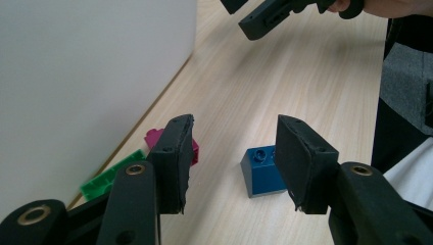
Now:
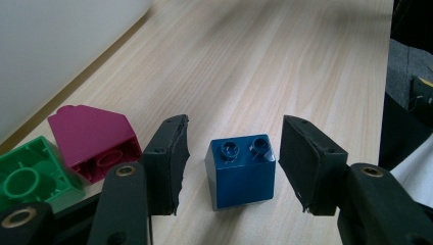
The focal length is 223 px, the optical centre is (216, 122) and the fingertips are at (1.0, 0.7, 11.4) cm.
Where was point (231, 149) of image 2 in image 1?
[260, 154]
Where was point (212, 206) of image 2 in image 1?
[248, 195]
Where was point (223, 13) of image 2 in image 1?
[245, 51]
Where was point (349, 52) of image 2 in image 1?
[348, 76]
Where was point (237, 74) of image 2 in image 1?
[259, 98]
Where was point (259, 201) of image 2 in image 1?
[280, 190]
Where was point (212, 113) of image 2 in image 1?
[243, 129]
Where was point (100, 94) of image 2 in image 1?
[163, 118]
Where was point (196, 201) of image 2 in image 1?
[237, 192]
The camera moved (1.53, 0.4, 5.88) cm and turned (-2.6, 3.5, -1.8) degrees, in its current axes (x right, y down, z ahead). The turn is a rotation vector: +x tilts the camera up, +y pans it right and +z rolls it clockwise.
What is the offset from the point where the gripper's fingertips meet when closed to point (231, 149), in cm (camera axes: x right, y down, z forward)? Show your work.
In image 1: (260, 154)
Lens distortion: small
With the camera's turn undone = (260, 154) rotated by (2.6, -3.5, 1.8) degrees = (245, 145)
Disparity in x = 245 - 231 = 14 px
Pixels from centre = 245 - 216 = 29 px
Depth = (focal length × move right - pixels from centre × move ahead) / disparity = (223 × 1.53 - 29 × 5.88) / 14 = (341.19 - 170.52) / 14 = 170.67 / 14 = 12.2 cm
Right of the camera = (x - centre x) × depth / focal length = (231 - 216) × 12.2 / 223 = 0.8 cm
Down from the camera = (y - centre y) × depth / focal length = (149 - 122) × 12.2 / 223 = 1.5 cm
From the fingertips = (right, down, depth) - fingertips = (0.8, 1.5, 12.2) - (1.0, 0.7, 11.4) = (-0.2, 0.8, 0.8) cm
Between the fingers? yes
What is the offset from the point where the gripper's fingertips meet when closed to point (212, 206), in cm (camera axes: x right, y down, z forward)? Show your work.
In image 1: (248, 195)
Lens distortion: small
With the camera's turn undone = (248, 195) rotated by (2.6, -3.5, 1.8) degrees = (232, 184)
Disparity in y = 184 - 206 = -22 px
Pixels from centre = 184 - 122 = 62 px
Depth = (focal length × move down - pixels from centre × move ahead) / disparity = (223 × 0.4 - 62 × 5.88) / (-22) = (89.2 - 364.56) / (-22) = -275.36 / (-22) = 12.5 cm
Right of the camera = (x - centre x) × depth / focal length = (212 - 216) × 12.5 / 223 = -0.2 cm
Down from the camera = (y - centre y) × depth / focal length = (206 - 122) × 12.5 / 223 = 4.7 cm
From the fingertips = (right, down, depth) - fingertips = (-0.2, 4.7, 12.5) - (1.0, 0.7, 11.4) = (-1.2, 4.0, 1.1) cm
Between the fingers? no
